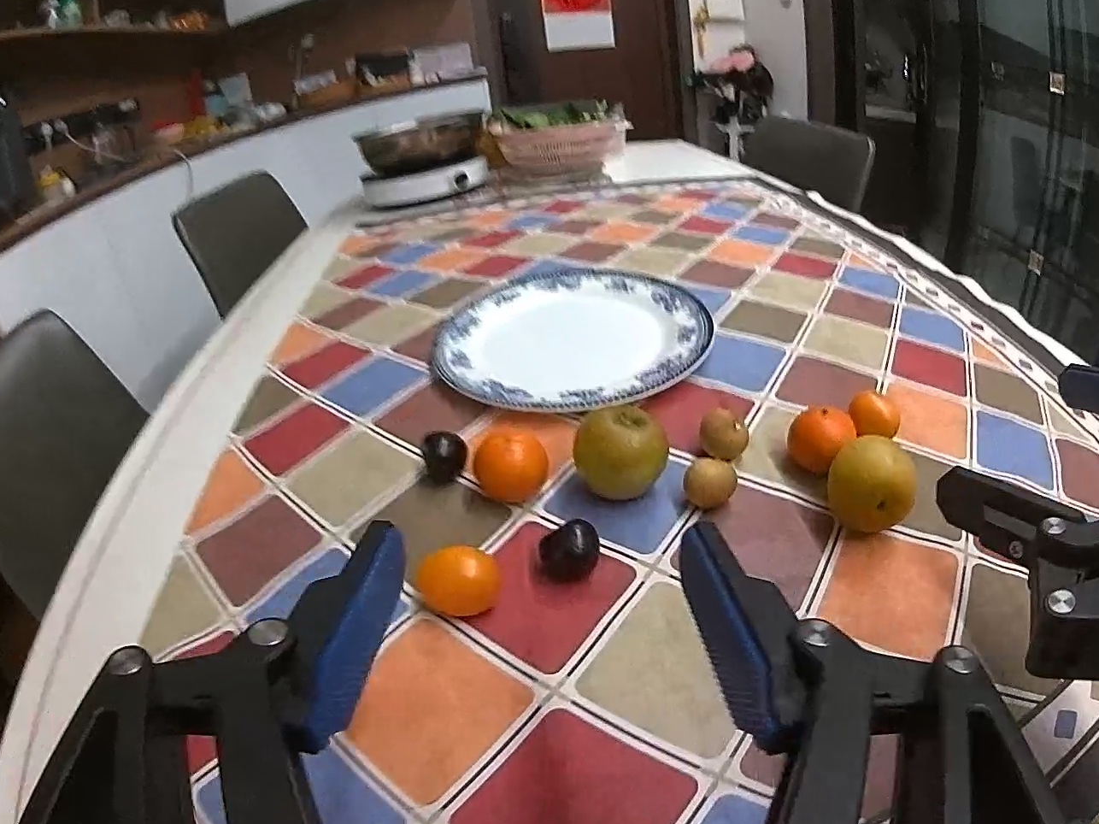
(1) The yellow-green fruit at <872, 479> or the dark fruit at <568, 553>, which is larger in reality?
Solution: yellow-green fruit
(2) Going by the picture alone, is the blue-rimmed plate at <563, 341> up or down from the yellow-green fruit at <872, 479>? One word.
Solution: up
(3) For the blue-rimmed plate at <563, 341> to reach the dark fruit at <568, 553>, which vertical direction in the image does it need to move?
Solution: down
